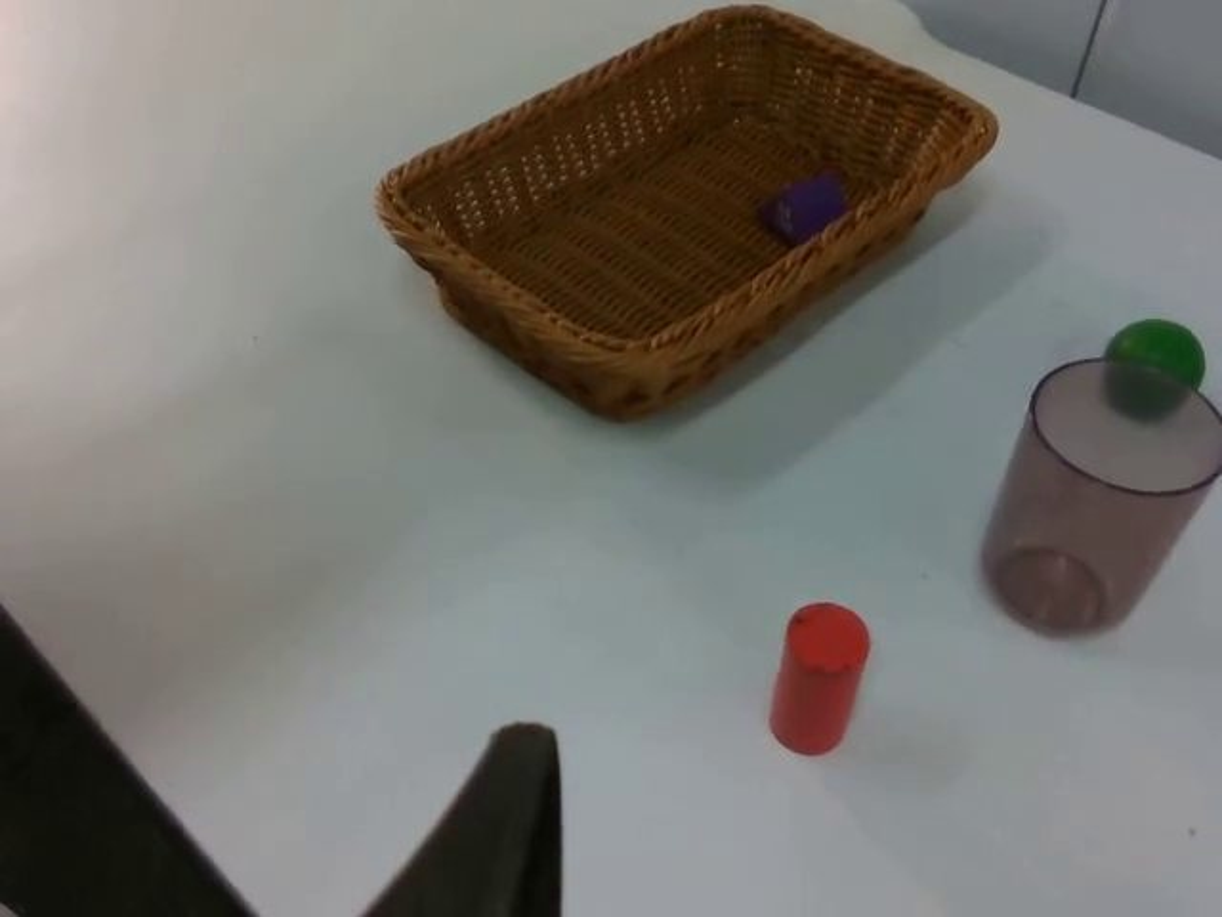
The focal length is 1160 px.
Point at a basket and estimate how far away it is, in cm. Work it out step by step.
Location: (587, 230)
Edge pixels: (460, 322), (936, 80)
Size in the image = √((936 - 460)² + (322 - 80)²) = 534 px
True size ≈ 29.3 cm
Depth = focal length × true size / size in the image = 1160 × 29.3 / 534 = 63.6 cm
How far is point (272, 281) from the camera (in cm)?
62.8
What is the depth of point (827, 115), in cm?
68.3
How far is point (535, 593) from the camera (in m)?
0.49
